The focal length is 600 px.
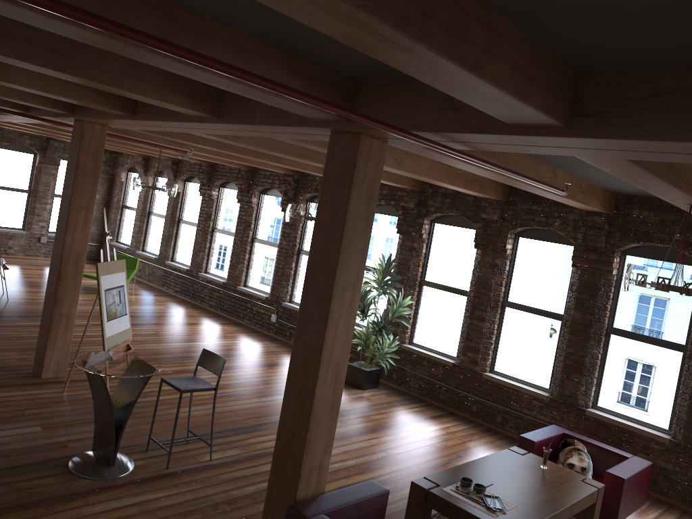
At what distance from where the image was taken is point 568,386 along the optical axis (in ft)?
25.0

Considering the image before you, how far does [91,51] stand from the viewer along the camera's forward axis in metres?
4.07

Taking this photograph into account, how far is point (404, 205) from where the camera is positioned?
9.48 m

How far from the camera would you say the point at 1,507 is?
14.3 feet

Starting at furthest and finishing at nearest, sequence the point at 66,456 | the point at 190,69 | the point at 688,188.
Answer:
1. the point at 66,456
2. the point at 688,188
3. the point at 190,69

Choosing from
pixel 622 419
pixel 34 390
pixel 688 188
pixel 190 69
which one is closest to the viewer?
pixel 190 69

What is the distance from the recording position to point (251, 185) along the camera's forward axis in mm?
12427

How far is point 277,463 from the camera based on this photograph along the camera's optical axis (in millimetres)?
4181

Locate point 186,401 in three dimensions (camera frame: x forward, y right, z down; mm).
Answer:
(7166, -1913, 2034)

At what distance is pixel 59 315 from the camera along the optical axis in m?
7.10

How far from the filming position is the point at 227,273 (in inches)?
512

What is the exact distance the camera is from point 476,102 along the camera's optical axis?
2.67m

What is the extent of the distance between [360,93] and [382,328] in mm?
5679

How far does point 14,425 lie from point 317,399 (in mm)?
3481

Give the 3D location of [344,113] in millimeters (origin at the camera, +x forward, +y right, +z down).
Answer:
(2988, -8, -589)

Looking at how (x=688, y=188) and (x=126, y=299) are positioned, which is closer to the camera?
(x=688, y=188)

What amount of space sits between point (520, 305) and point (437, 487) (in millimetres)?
4178

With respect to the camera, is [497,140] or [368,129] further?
[368,129]

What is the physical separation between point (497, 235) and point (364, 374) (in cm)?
284

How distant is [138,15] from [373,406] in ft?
21.7

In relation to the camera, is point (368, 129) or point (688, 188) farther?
point (688, 188)

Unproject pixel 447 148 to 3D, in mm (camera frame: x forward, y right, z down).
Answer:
(3652, 616, -509)

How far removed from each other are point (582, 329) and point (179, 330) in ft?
22.1
